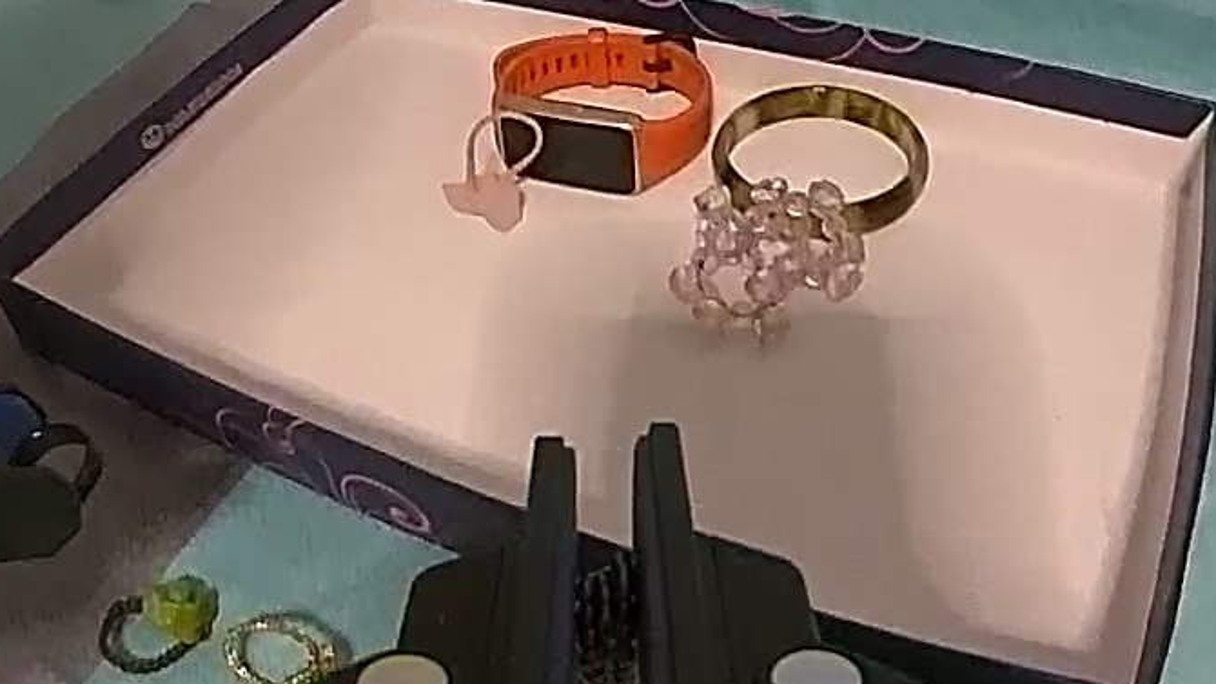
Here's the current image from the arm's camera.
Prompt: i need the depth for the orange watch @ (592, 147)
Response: ~31.1 centimetres.

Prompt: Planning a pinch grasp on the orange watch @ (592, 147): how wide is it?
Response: ~6.3 centimetres.

